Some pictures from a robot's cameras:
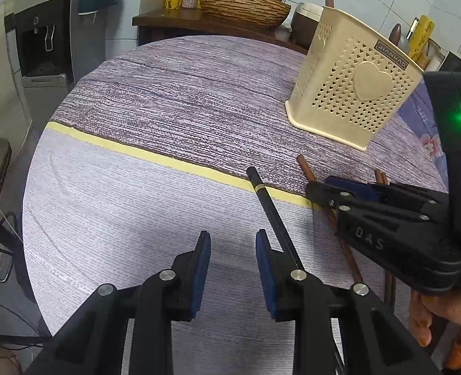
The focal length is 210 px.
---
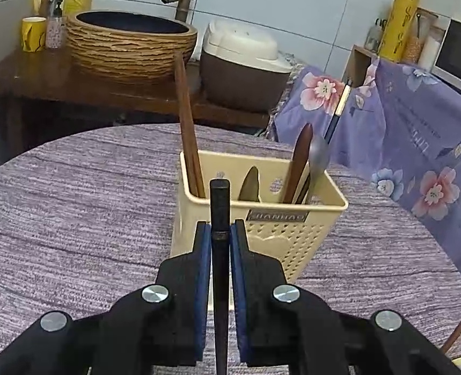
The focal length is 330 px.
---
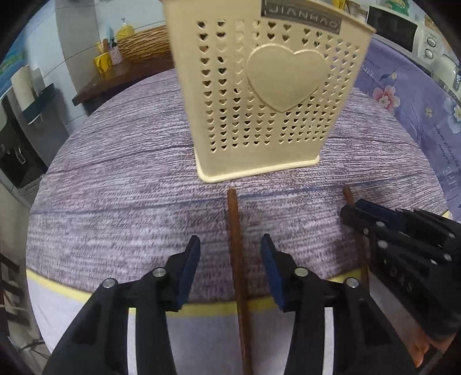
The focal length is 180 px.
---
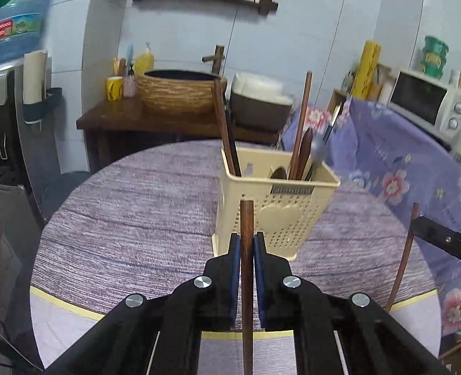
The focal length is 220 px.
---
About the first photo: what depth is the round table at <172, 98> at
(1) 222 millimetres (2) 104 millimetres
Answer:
1
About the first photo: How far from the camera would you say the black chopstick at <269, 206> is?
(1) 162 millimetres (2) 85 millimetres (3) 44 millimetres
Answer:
1
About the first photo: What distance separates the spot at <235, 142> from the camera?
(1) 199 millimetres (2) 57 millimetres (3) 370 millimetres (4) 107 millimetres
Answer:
1
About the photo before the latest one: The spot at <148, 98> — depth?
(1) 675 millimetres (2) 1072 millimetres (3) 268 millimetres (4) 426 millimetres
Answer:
3
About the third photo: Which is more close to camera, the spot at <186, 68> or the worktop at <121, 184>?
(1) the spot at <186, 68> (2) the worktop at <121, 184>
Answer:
1
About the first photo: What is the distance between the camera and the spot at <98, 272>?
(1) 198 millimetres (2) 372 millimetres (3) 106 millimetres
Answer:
3
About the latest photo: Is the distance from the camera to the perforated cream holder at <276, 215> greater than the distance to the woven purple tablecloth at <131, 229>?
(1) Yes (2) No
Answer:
2
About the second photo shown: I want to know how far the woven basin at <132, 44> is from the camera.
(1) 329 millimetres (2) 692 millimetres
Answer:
2
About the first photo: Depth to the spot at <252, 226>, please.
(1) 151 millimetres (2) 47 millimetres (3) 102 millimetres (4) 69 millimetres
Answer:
1
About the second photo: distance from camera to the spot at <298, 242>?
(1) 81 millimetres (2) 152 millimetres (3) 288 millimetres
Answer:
3
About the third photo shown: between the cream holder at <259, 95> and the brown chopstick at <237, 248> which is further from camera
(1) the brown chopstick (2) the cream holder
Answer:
1
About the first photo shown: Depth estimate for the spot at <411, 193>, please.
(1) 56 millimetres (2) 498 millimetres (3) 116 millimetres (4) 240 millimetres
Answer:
3
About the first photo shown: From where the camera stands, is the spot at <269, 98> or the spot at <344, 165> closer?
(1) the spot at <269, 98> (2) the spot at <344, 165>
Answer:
2
